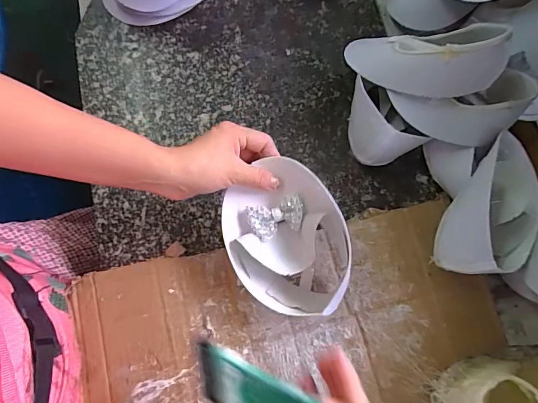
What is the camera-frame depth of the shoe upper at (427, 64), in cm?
39.7
